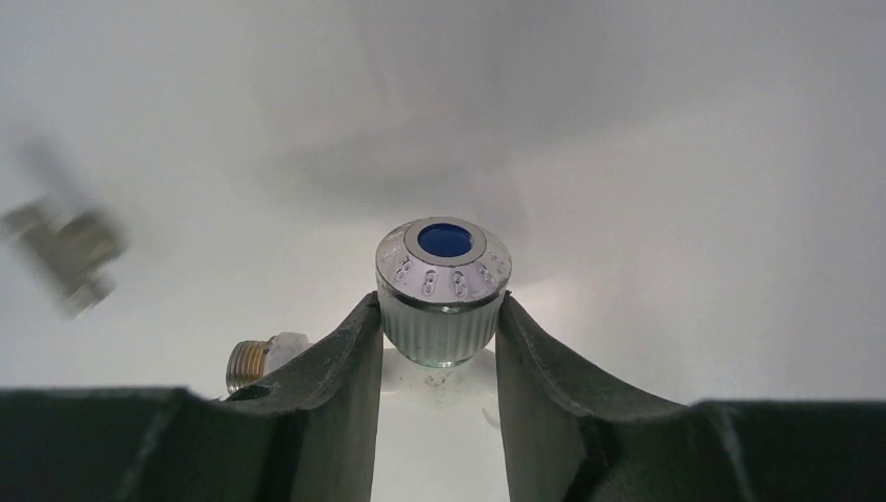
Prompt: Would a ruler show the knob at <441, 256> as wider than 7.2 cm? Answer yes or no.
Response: no

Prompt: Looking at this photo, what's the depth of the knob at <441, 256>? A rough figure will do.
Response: It's 5 in away.

